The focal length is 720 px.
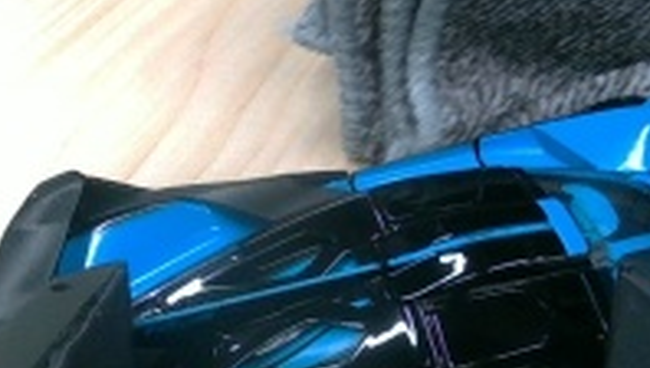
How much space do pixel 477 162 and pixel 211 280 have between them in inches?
2.26

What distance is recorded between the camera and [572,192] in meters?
0.11

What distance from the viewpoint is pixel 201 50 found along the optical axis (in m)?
0.20

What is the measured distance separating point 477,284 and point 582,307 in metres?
0.02

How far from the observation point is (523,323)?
9.4 centimetres

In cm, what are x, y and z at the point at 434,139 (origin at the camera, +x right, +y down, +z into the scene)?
(2.2, -0.9, 15.0)

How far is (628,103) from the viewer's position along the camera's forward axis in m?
0.14

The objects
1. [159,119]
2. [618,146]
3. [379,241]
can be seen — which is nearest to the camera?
[379,241]

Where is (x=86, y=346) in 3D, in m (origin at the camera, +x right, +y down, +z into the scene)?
(-0.026, 0.017, 0.074)

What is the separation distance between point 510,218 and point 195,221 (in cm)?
5.2

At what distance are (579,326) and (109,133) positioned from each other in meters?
0.12

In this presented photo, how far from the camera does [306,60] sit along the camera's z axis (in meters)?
0.20

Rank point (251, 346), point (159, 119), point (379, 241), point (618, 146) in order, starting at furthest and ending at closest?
point (159, 119) > point (618, 146) > point (379, 241) > point (251, 346)

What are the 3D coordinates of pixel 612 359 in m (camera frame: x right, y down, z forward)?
(0.036, 0.022, 0.088)

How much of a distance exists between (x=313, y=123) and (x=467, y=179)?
6.2 centimetres

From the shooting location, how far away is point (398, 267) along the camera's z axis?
0.11 m

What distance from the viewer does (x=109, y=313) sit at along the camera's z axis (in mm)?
82

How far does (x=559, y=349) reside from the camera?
9.2cm

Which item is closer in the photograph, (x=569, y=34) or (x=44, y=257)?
(x=44, y=257)

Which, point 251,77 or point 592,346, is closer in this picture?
point 592,346

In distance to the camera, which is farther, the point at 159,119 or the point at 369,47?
the point at 159,119

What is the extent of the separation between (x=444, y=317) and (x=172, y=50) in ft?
0.41

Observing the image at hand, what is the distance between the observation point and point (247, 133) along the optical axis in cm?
17.8
